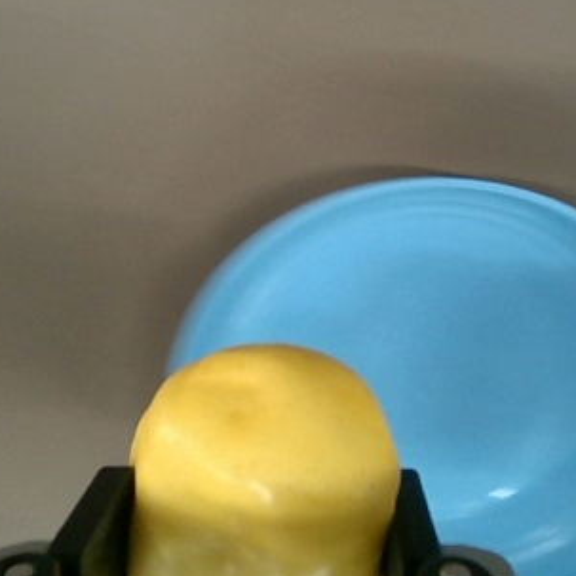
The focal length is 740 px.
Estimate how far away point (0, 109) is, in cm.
27.3
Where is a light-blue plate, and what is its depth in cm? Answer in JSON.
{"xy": [514, 352], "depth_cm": 28.3}
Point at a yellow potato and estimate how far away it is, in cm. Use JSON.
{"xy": [261, 512], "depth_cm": 13.2}
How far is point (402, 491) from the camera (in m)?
0.144
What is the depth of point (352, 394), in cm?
14.8
